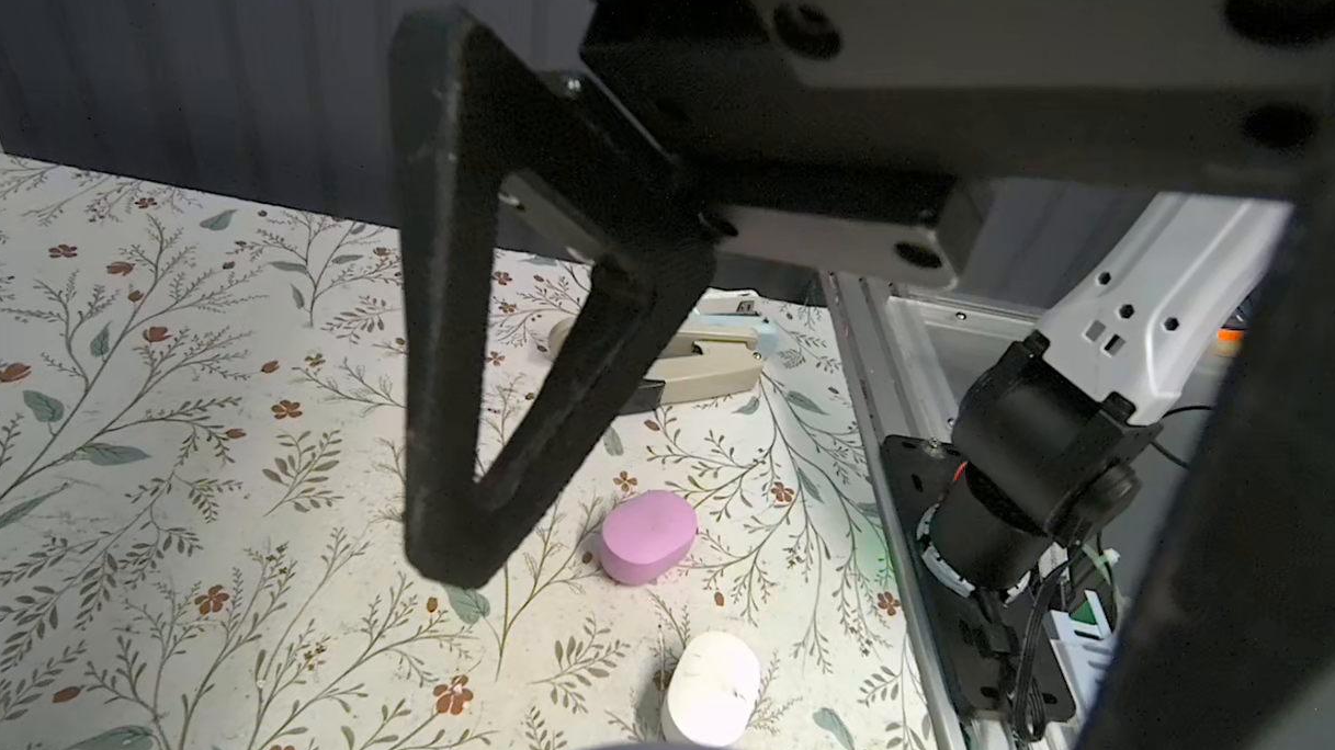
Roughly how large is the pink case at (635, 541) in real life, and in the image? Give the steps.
True span ≈ 6.1 cm
Edge pixels: (603, 565), (689, 504)
Span in pixels = √((689 - 603)² + (565 - 504)²) = 105 px
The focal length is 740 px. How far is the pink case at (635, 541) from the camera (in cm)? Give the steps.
Distance from the camera = focal length · true span / span in pixels = 740 · 6.1 / 105 = 43.0 cm
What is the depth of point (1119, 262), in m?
0.339
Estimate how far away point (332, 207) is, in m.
0.649
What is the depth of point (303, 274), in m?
0.536
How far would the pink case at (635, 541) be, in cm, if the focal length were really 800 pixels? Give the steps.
Distance from the camera = focal length · true span / span in pixels = 800 · 6.1 / 105 = 46.5 cm
